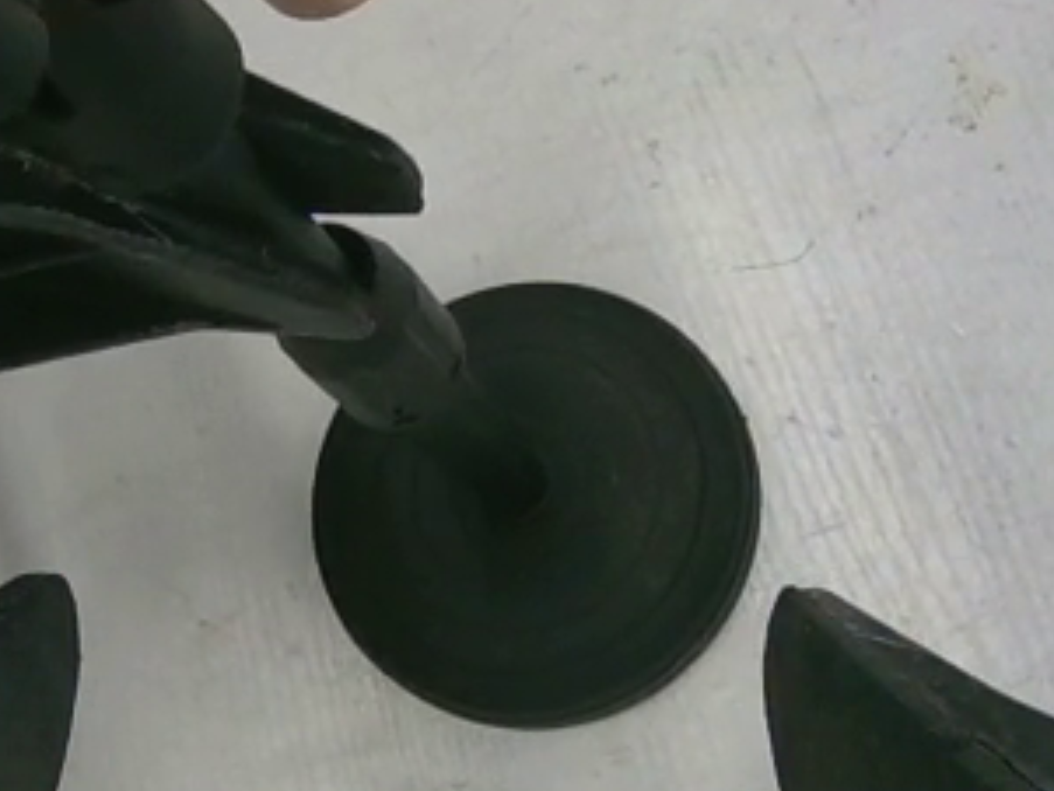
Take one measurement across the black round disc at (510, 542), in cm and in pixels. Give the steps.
Real size ≈ 10.8 cm
Endpoints: (379, 667), (705, 359)
Apparent size = √((705 − 379)² + (667 − 359)²) = 448 px
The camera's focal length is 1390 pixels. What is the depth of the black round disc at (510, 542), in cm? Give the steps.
Depth = focal length × real size ÷ apparent size = 1390 × 10.8 ÷ 448 = 33.5 cm
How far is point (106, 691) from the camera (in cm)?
36.3
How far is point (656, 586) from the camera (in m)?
0.32
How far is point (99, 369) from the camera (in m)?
0.39
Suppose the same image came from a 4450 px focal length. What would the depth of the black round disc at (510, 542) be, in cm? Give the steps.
Depth = focal length × real size ÷ apparent size = 4450 × 10.8 ÷ 448 = 107.3 cm
